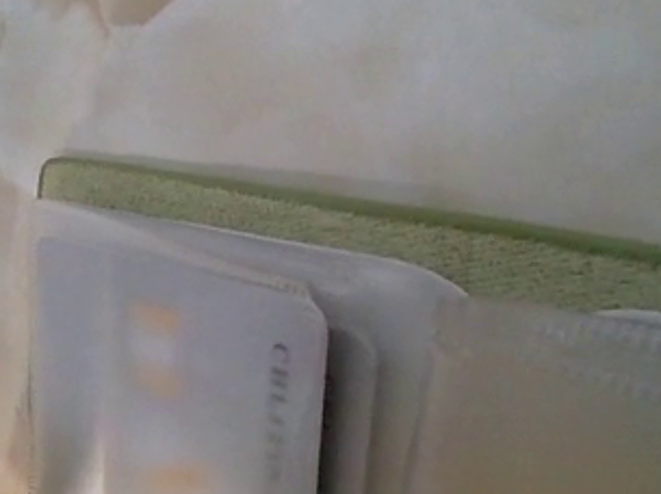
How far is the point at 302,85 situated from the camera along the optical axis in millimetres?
97

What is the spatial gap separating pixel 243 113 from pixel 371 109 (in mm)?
19

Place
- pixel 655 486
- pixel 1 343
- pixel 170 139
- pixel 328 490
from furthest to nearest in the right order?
pixel 1 343 > pixel 170 139 > pixel 328 490 > pixel 655 486

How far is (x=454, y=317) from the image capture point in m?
0.08

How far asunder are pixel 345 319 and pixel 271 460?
19mm

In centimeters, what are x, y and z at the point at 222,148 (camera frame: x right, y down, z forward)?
(-1.3, -1.2, 10.6)

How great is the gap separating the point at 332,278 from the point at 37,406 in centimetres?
5.9

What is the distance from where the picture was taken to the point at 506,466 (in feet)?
0.26

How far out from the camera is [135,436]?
10.9 cm

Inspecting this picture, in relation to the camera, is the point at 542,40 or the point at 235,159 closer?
the point at 542,40

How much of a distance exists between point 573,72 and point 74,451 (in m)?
0.08

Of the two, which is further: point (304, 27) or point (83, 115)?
point (83, 115)

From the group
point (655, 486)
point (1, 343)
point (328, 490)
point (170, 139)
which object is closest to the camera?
point (655, 486)

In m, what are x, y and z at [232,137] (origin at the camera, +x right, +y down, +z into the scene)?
(-0.012, -0.013, 0.104)

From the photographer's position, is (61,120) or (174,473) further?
(61,120)

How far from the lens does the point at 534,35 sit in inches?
3.14

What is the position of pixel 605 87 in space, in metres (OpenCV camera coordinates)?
(0.023, -0.014, 0.076)

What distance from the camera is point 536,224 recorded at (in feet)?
0.26

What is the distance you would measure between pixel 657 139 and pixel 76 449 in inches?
3.39

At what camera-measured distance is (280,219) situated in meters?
0.10

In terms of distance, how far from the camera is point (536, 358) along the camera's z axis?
77 mm

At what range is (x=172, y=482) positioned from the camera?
0.10m
